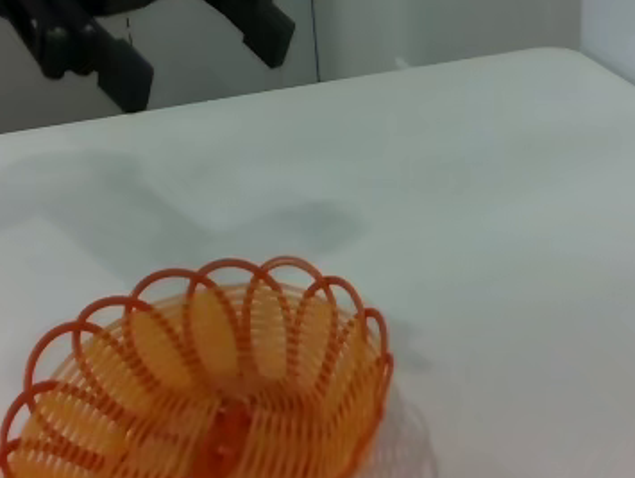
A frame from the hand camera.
**does the spot at pixel (211, 384) sit further than 100 centimetres away from the lens
(yes/no)**
No

**How far does the spot at pixel (600, 213) lie from the point of view of this shot? In centimeters, please. Reply in plain English.**
The camera is 61.5 centimetres from the spot at pixel (600, 213).

**Any idea how far the spot at pixel (591, 108) is from the spot at pixel (600, 213)? In centimeters, please. Reply in plain English.**
About 15.5 centimetres apart.

**For this image, determine the depth of the spot at pixel (163, 435). In centimeters, please. Reply in plain English.**
Maybe 45.4 centimetres.

**How much farther into the scene does the spot at pixel (591, 108) lie than the spot at pixel (93, 450)? In centimeters, please. Reply in plain English.**
30.1 centimetres more distance.

**Tell me how far into the scene the spot at pixel (625, 201) sits, measured from the camera. In centimeters, please. Reply in plain English.**
62.6 centimetres from the camera.

**Along the viewing direction, how far away is the spot at pixel (228, 280)? In centimeters, please. Reply in plain English.**
Around 56.8 centimetres.

